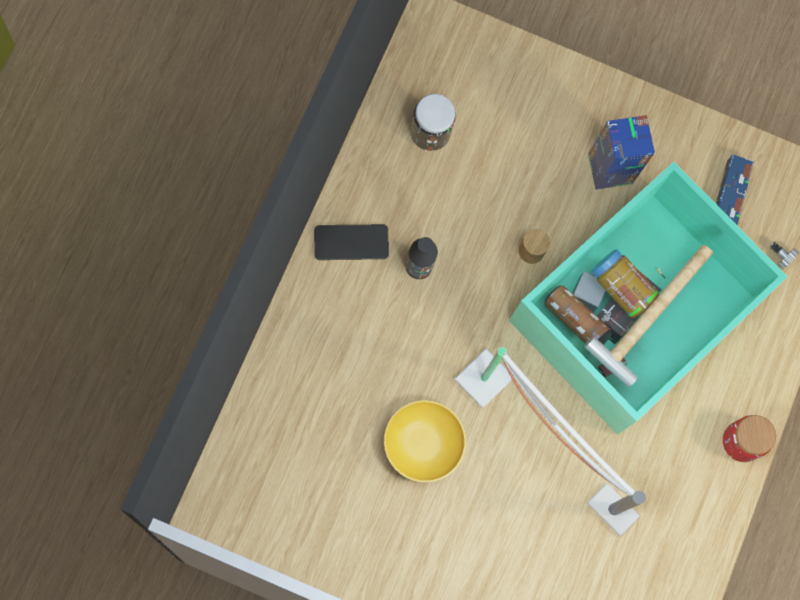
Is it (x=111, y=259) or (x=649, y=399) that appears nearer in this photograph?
(x=649, y=399)

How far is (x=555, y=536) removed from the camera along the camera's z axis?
2875mm

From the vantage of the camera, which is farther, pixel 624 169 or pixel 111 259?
pixel 111 259

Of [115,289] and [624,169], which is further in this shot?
[115,289]

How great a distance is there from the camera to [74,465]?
350.5 cm

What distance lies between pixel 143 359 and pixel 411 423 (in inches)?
36.15

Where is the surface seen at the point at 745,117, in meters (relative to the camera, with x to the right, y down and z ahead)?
(0.857, -0.452, 3.811)

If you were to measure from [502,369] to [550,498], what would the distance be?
0.259 metres

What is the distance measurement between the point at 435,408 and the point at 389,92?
0.644 metres

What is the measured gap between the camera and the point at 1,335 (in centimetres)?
356.2

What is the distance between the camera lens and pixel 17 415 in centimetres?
352.2

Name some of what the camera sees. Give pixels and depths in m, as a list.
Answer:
- hammer (645, 321): 2.821 m
- bolt (783, 255): 2.997 m

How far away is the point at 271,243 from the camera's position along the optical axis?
257.8cm

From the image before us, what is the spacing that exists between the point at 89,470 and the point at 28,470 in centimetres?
13.7

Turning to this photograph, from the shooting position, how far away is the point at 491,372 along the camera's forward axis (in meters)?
2.824

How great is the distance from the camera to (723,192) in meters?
3.011

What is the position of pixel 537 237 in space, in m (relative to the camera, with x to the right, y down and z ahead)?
(0.263, -0.119, 2.935)

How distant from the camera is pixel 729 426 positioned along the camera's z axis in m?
2.917
